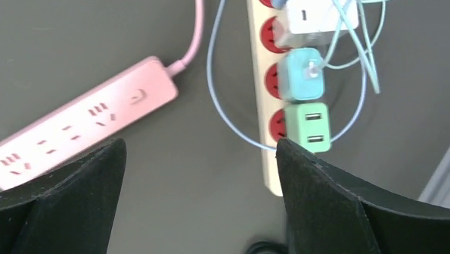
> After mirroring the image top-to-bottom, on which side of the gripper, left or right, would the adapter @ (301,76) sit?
right
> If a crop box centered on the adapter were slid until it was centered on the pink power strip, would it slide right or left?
left
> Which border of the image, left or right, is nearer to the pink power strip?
left
